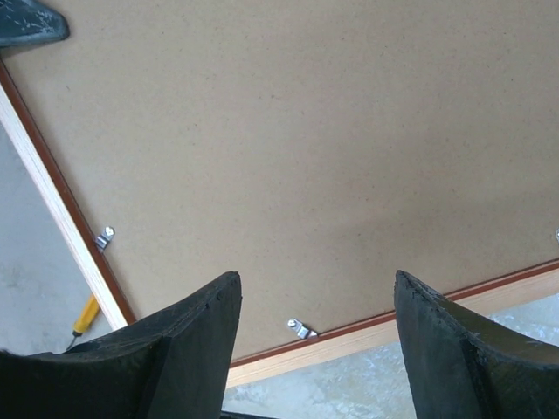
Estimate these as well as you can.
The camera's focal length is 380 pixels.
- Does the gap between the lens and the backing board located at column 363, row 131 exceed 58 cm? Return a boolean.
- false
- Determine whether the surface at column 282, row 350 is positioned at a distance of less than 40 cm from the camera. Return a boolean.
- true
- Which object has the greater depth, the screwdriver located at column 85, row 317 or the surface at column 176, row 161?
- the screwdriver located at column 85, row 317
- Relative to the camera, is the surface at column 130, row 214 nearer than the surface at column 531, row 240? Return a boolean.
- false
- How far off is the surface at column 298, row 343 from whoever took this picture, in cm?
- 25.8 cm
